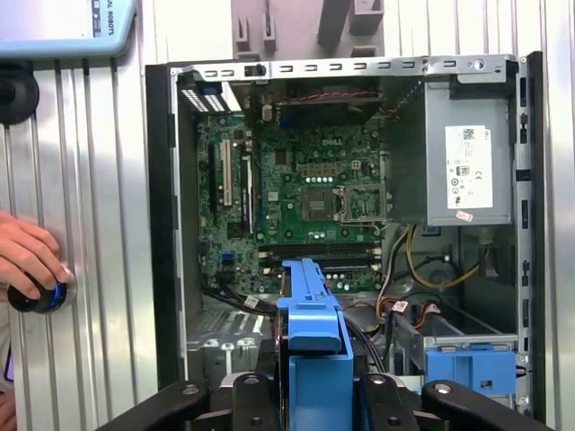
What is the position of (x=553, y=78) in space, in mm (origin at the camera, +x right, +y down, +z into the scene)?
(373, -196, 489)

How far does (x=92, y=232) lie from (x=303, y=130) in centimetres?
32.9

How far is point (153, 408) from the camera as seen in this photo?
0.10 meters

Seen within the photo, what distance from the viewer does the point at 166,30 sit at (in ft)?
1.62

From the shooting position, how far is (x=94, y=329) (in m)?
0.51

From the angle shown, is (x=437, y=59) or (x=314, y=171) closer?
(x=437, y=59)

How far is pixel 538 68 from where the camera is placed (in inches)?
12.50

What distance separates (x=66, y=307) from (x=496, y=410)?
1.826ft

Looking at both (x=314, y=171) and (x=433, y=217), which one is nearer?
(x=433, y=217)

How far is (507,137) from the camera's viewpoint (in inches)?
13.05

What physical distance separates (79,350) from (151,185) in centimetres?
33.8

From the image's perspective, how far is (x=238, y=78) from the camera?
0.32m

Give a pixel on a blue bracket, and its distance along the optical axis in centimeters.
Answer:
(469, 368), 33.0 centimeters

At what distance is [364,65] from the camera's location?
31.9 centimetres

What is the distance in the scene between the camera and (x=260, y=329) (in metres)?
0.39

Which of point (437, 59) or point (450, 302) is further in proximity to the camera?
point (450, 302)

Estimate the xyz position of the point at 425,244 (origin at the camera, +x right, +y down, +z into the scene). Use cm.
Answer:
(19.1, 3.4, 48.4)

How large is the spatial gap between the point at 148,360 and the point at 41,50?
0.45 meters
